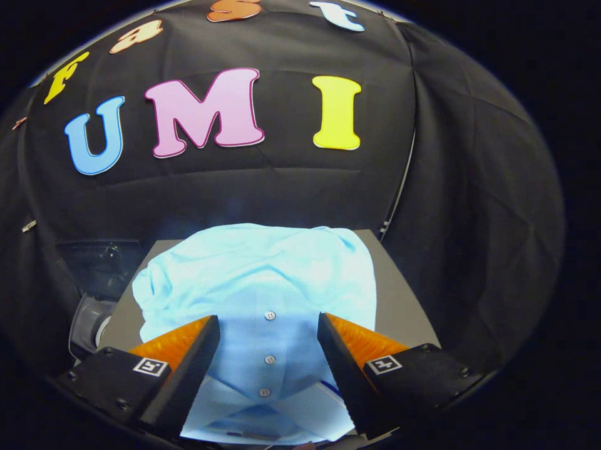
distance from camera to the pale blue button-front shirt at (260, 281) = 18.2 cm
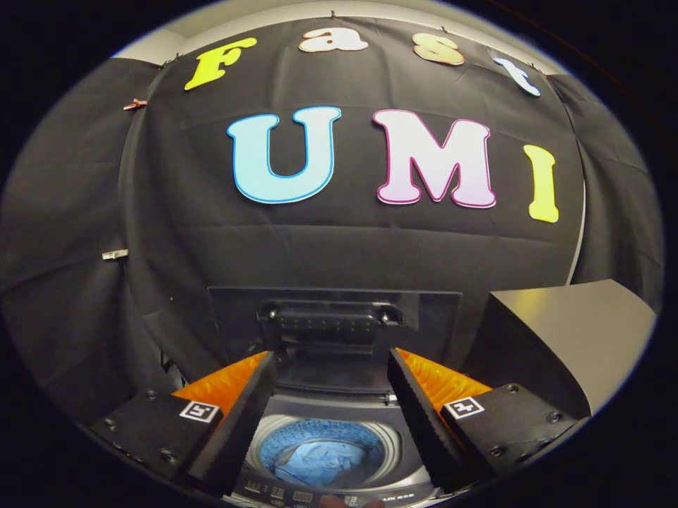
distance from camera to the black cloth wall at (193, 268) = 65.2 cm
